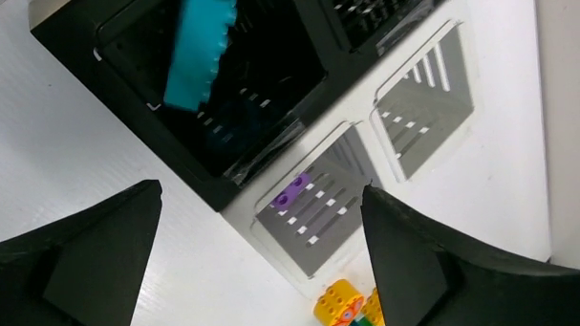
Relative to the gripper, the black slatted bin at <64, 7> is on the left.
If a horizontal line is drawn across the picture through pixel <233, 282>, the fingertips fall above it.
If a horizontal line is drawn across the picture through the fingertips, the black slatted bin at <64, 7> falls above it.
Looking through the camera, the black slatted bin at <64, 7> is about 4.7 inches away.
